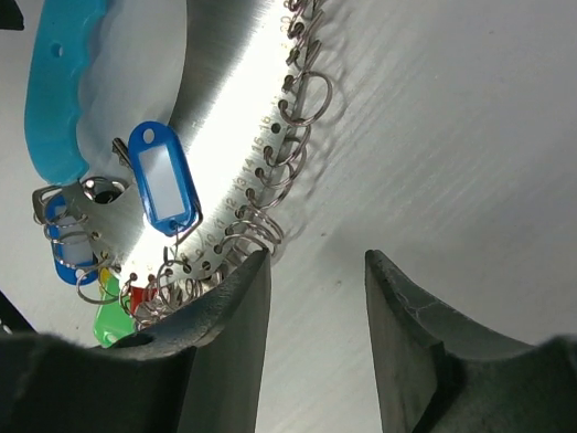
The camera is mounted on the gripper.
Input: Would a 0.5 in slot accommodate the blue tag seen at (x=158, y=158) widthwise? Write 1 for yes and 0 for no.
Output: 0
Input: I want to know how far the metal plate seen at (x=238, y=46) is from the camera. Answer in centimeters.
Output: 17
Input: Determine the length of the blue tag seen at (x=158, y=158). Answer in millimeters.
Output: 48
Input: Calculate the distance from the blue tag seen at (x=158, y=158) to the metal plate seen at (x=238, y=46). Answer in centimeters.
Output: 6
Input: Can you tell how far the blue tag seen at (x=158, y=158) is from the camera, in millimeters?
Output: 180
